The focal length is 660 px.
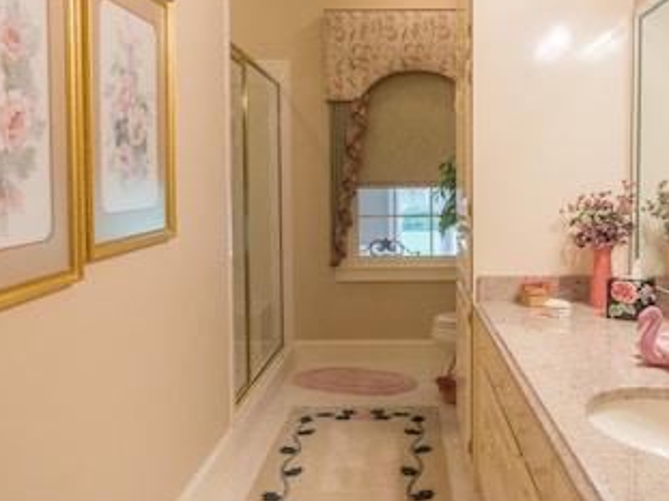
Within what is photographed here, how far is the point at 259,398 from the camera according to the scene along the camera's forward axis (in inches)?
147

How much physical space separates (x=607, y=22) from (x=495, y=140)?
0.64 m

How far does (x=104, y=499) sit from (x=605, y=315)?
1685 mm

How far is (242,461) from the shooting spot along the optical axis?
3.18 metres

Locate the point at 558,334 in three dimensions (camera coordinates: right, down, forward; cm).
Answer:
(71, 26, 201)

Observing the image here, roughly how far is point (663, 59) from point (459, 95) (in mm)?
947

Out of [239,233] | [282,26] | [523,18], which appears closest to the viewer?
[523,18]

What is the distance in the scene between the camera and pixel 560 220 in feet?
8.36

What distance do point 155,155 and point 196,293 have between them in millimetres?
671

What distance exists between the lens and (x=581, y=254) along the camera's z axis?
254 centimetres

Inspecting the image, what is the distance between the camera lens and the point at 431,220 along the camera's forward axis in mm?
4703

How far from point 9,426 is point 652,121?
2229 mm

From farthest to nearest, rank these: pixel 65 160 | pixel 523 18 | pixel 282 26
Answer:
pixel 282 26, pixel 523 18, pixel 65 160

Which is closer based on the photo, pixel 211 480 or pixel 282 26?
pixel 211 480

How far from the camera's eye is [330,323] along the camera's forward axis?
4.77 meters

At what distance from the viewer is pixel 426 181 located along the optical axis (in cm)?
457

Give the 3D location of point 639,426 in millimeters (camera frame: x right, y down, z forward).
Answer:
(713, 410, 1473)

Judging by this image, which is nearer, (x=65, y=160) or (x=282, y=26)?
(x=65, y=160)

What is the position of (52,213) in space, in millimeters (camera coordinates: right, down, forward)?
(-628, -85, 1561)

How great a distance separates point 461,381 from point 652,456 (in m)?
1.98

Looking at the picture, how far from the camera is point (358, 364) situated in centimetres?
471

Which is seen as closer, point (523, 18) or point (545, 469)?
point (545, 469)

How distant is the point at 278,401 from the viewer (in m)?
4.04
